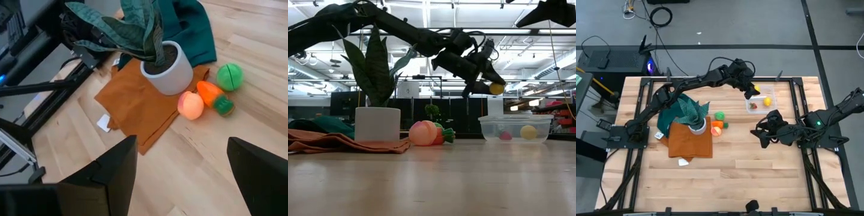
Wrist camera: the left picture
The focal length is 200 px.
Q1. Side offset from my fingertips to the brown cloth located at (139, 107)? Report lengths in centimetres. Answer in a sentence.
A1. The lateral offset of the brown cloth located at (139, 107) from the gripper fingertips is 6.4 centimetres to the left.

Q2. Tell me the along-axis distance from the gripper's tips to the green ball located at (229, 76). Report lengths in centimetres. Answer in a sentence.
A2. The forward offset of the green ball located at (229, 76) from the gripper's fingertips along the gripper's axis is 25.7 centimetres.

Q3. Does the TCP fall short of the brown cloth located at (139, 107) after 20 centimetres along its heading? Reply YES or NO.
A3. YES

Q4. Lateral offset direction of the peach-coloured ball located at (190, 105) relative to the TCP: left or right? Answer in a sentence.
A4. Relative to the end effector, the peach-coloured ball located at (190, 105) falls on the right.

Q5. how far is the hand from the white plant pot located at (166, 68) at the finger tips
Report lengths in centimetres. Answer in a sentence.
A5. Measured from the fingertips, the white plant pot located at (166, 68) is 30.5 centimetres away.

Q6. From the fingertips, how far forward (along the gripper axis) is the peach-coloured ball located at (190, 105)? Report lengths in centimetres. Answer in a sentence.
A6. Along where the gripper points, the separation between its tips and the peach-coloured ball located at (190, 105) is 24.8 centimetres.

